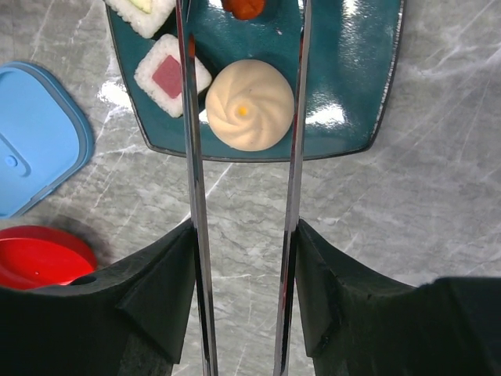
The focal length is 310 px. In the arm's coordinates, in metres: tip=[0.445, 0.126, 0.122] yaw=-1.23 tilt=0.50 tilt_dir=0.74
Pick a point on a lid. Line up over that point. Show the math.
Lid: pixel (45, 133)
Where the gripper would land: (275, 163)
Offset right in the picture ≈ -0.210 m
Offset up in the picture ≈ 0.011 m
Picture right, in the arm's axes = (cos(yaw), sin(yaw)) = (cos(-1.23), sin(-1.23)) = (0.334, -0.942)
Picture up, in the arm's axes = (-sin(yaw), cos(yaw)) = (0.942, 0.334)
Move = offset right × picture right + offset up × picture up = -0.210 × (0.334, -0.942) + 0.011 × (0.942, 0.334) = (-0.060, 0.201) m
New position = tip + move = (0.445, 0.126) + (-0.060, 0.201) = (0.385, 0.327) m
Distance to move = √((-0.060)² + 0.201²) = 0.210 m
Lined up before moving (within 0.02 m)? 0.210 ≥ 0.02, so no
